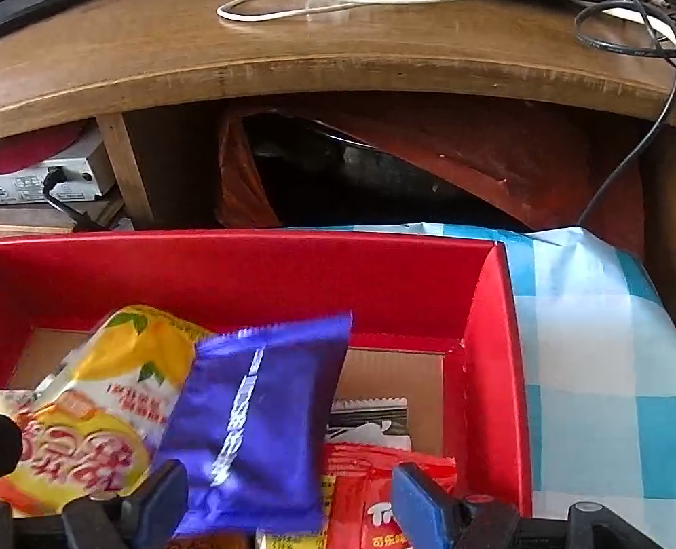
<question>Checking: how far is pixel [532, 263] from my camera right now?</question>
<answer>Estimated at 0.274 m.</answer>
<question>Which one is closer to the lens, pixel [491, 45] or pixel [404, 108], in this image?</question>
<answer>Looks like pixel [491, 45].</answer>
<question>Is pixel [380, 243] further away from the camera than pixel [158, 452]? Reply YES or NO.</question>
<answer>YES</answer>
<question>what's the gap in depth from pixel [271, 512] to pixel [26, 385]</question>
<answer>Approximately 0.102 m.</answer>
<question>Pixel [26, 385] from pixel [404, 108], distance?</question>
<answer>Straight line: 0.288 m.</answer>
<question>Quick check: how far is pixel [271, 512] from pixel [158, 452]?</question>
<answer>0.055 m</answer>
<question>How far off is pixel [532, 263] from pixel [380, 243]?</question>
<answer>I'd say 0.109 m.</answer>
